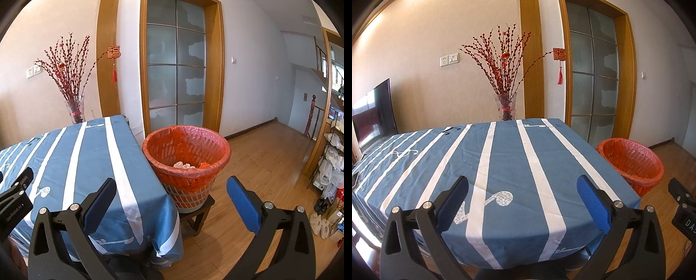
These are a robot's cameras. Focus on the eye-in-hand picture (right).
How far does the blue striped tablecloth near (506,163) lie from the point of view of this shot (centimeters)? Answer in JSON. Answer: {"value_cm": 33.9}
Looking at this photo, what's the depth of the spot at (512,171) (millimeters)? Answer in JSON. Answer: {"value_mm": 312}
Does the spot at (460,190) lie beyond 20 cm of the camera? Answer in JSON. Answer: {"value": false}
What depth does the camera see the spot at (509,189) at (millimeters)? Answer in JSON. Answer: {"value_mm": 256}
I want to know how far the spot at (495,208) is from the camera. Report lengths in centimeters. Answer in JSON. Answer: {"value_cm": 21.1}
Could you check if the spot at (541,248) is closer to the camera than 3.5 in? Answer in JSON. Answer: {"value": false}
